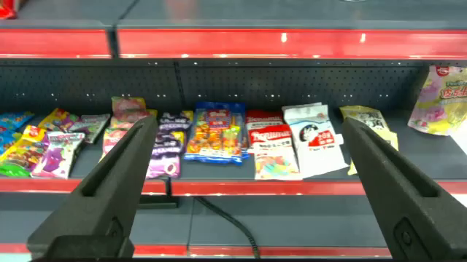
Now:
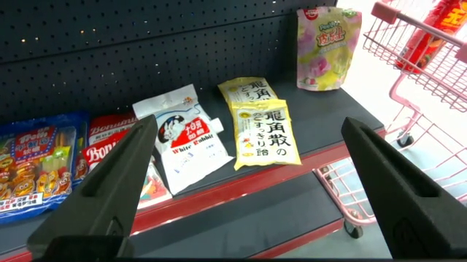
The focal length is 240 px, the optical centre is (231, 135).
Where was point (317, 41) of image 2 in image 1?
[441, 93]
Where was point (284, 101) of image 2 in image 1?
[395, 134]
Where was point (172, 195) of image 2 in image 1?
[302, 178]
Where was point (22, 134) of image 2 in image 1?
[210, 110]
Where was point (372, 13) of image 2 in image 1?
out of view
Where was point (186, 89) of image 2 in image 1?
[321, 107]
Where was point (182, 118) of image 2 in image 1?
[316, 128]
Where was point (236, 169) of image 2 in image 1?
[349, 174]
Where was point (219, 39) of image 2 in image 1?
[356, 75]
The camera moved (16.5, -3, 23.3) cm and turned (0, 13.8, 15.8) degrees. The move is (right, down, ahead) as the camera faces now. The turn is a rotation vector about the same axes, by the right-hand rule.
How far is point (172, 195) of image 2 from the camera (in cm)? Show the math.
Match in image 1: (302, 178)
Lens distortion: small
Without the rotation = (302, 178) rotated by (0, -13.8, -15.8) degrees = (251, 164)
Disparity in x = 251 - 172 = 79 px
Pixels from centre = 251 - 231 = 20 px
Depth = (focal length × move right - pixels from centre × move ahead) / disparity = (240 × 16.5 - 20 × 23.3) / 79 = (3960 - 466) / 79 = 3494 / 79 = 44.2 cm
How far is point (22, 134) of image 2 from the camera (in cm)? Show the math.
Match in image 1: (210, 110)
Lens distortion: small
Without the rotation = (210, 110) rotated by (0, -13.8, -15.8) degrees = (144, 124)
Disparity in x = 144 - 22 = 122 px
Pixels from centre = 144 - 231 = -87 px
Depth = (focal length × move right - pixels from centre × move ahead) / disparity = (240 × 16.5 - (-87) × 23.3) / 122 = (3960 - (-2027.1)) / 122 = 5987.1 / 122 = 49.1 cm
